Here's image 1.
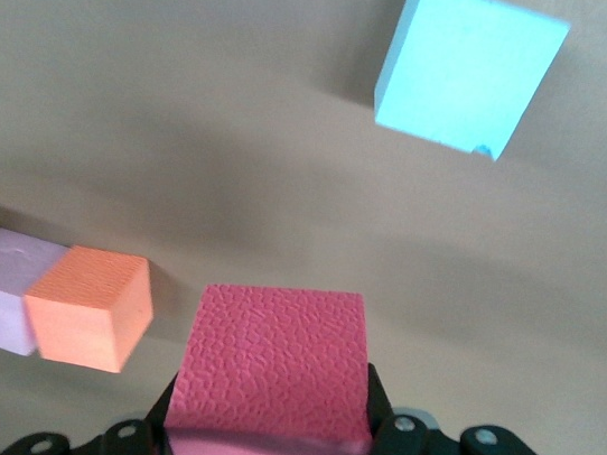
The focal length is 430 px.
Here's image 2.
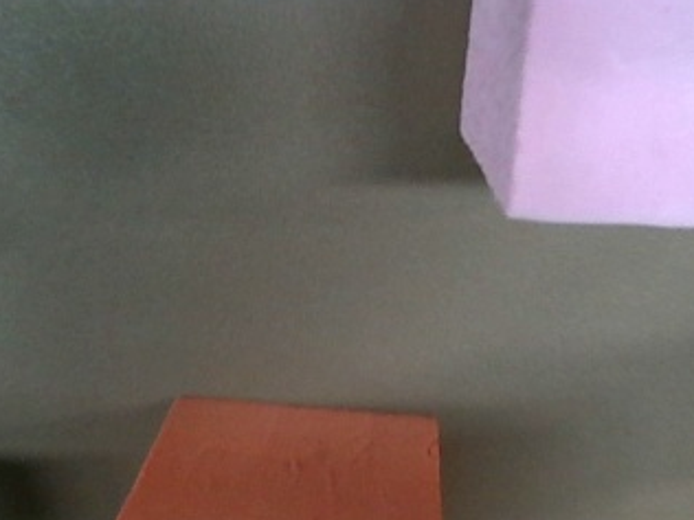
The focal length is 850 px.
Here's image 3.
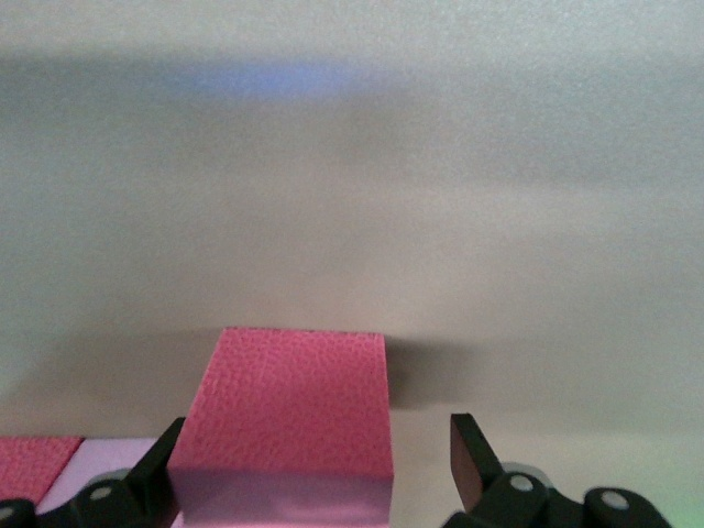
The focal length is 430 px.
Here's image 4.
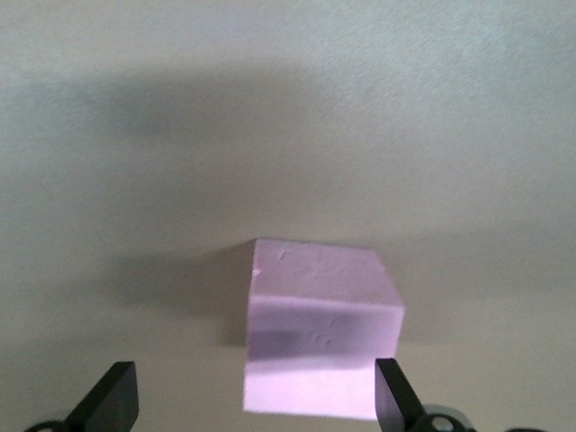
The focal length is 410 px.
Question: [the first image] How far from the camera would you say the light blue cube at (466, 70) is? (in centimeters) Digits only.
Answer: 17.7

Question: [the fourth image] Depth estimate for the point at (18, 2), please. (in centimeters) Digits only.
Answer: 18.3

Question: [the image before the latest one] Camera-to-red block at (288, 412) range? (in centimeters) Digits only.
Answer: 12.8

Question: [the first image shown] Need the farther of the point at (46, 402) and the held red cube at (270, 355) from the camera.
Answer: point at (46, 402)

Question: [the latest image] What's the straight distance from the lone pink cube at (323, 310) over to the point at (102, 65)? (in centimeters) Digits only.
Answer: 15.3

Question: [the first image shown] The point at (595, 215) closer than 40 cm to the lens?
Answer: Yep

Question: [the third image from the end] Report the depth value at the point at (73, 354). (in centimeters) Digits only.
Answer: 19.4

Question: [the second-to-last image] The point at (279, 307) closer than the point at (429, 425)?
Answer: Yep

